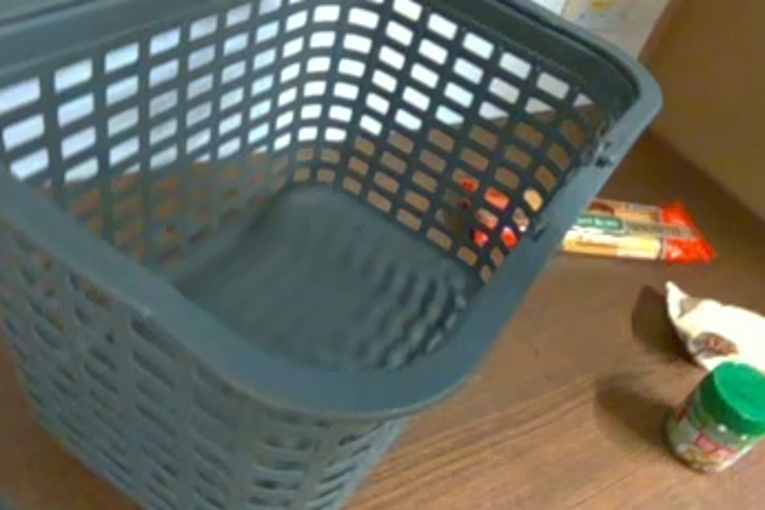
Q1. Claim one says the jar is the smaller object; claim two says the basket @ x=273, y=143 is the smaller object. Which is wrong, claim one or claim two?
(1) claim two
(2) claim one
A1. 1

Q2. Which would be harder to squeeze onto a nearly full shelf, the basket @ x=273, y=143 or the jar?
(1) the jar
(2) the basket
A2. 2

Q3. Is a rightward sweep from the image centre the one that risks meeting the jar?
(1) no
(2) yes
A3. 2

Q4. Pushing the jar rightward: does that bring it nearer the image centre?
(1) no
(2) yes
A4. 1

